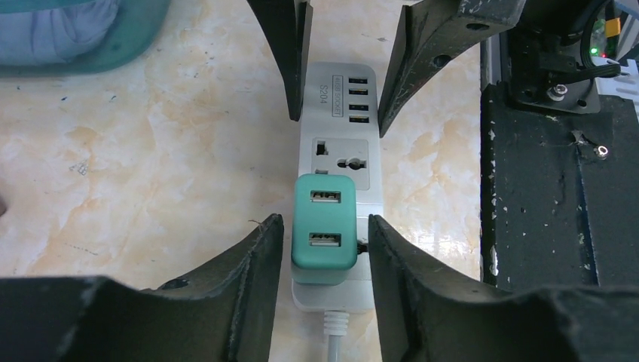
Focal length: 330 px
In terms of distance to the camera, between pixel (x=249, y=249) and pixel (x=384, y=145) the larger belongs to pixel (x=384, y=145).
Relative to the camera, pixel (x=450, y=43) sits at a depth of 13 cm.
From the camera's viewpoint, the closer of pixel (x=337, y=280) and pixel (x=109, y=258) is pixel (x=337, y=280).
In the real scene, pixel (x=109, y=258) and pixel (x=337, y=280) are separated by 14 cm, point to point.
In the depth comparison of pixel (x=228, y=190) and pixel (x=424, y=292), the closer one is pixel (x=424, y=292).
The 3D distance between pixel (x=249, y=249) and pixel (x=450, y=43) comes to 11 cm.
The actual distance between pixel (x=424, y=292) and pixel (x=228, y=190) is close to 17 cm.
